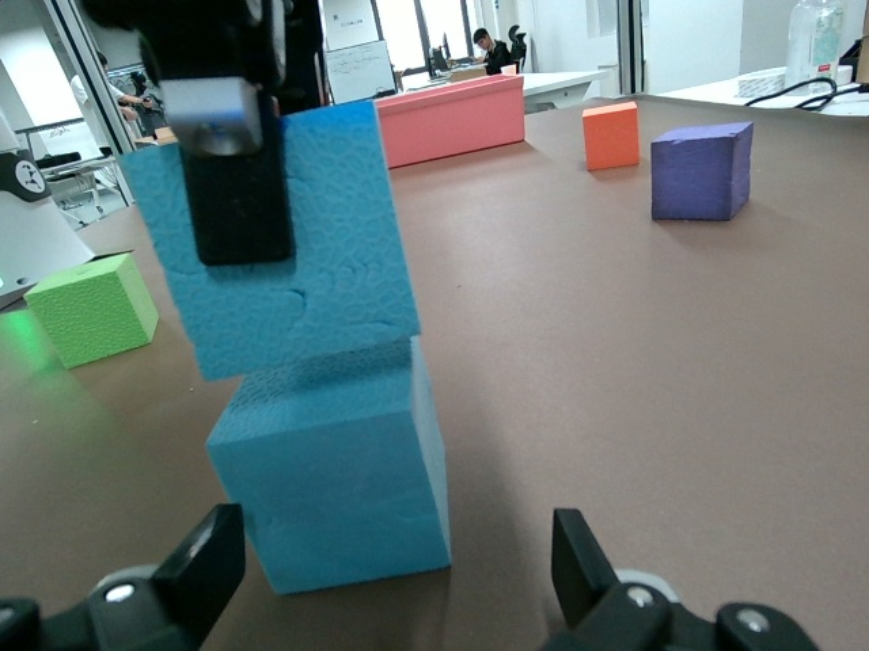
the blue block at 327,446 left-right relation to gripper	left
